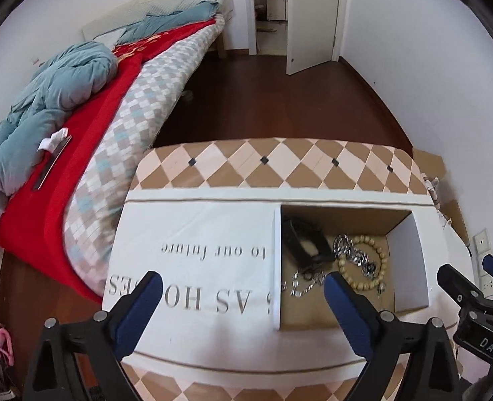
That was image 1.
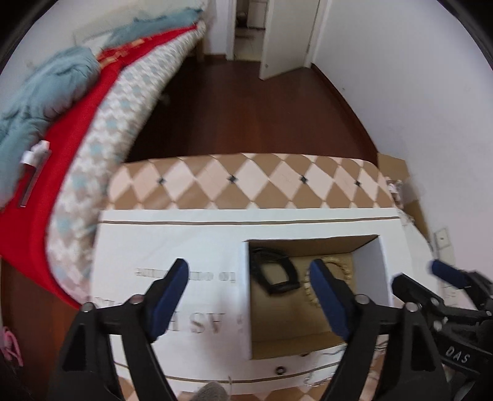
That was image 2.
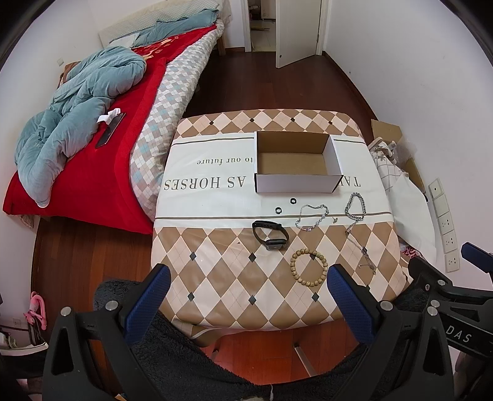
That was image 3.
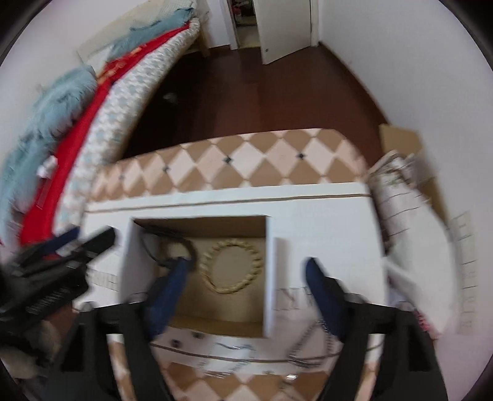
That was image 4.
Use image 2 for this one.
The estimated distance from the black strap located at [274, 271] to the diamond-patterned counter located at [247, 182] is 5.8 inches.
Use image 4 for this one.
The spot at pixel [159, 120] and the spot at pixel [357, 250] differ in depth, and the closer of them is the spot at pixel [357, 250].
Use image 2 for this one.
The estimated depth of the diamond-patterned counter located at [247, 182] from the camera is 12.0 inches.
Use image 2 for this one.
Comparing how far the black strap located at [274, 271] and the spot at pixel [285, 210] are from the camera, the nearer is the black strap located at [274, 271].
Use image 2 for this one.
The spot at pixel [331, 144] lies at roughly 41.0 inches from the camera.
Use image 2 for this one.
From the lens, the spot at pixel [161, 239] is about 9.9 inches away.
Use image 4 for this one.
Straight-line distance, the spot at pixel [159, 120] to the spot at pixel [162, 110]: 5.0 inches.
